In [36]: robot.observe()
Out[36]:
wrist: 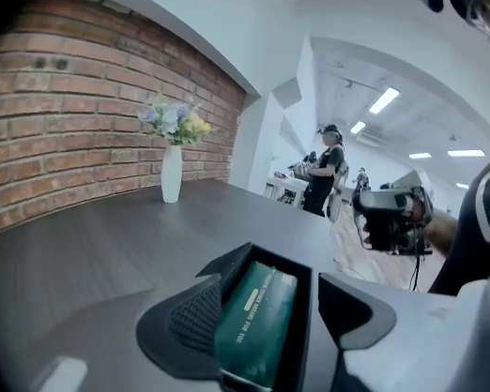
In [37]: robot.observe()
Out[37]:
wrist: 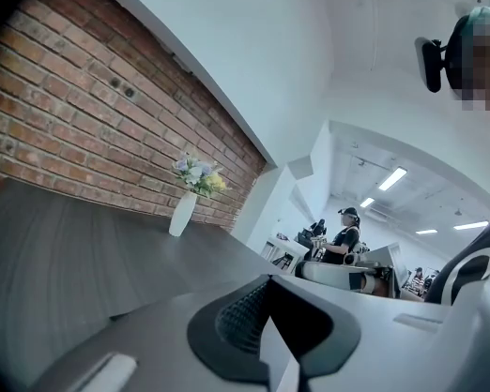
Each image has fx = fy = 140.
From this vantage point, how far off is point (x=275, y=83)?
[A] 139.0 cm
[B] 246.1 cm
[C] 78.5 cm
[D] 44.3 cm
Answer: C
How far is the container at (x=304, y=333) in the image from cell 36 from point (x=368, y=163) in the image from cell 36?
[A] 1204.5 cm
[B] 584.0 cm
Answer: B
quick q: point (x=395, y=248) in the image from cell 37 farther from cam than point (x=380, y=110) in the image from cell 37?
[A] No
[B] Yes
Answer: A
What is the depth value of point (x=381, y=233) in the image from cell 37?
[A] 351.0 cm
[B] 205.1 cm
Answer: A
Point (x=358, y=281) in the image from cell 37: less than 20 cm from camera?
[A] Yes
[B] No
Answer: A
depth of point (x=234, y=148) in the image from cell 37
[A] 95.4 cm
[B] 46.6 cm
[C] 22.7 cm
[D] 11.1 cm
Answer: A
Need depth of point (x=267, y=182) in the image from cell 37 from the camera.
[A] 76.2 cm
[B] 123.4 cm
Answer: B
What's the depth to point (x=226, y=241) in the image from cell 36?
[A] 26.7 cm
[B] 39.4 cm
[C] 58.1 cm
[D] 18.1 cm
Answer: B
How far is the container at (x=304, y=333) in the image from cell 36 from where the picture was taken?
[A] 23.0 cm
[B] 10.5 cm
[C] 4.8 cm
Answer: B
